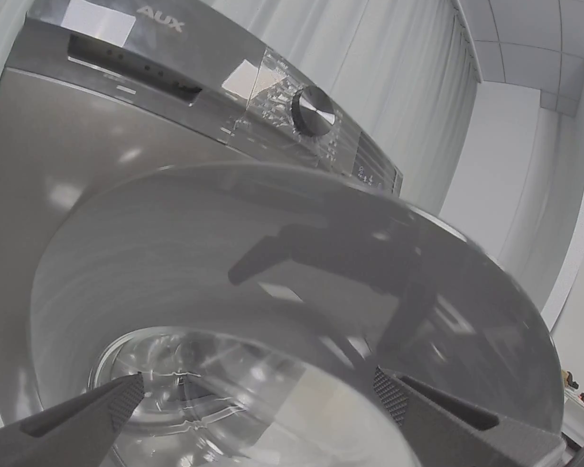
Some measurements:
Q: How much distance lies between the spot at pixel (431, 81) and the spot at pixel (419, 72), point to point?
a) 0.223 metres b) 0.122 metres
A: a
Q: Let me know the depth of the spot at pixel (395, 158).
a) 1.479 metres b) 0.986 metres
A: a
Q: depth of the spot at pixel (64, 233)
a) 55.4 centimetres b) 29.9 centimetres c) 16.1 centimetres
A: c
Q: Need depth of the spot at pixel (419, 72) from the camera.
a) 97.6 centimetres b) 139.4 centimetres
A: b
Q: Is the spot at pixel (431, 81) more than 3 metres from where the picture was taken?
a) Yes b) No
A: b
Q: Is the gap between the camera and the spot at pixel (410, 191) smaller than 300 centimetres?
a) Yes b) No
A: a
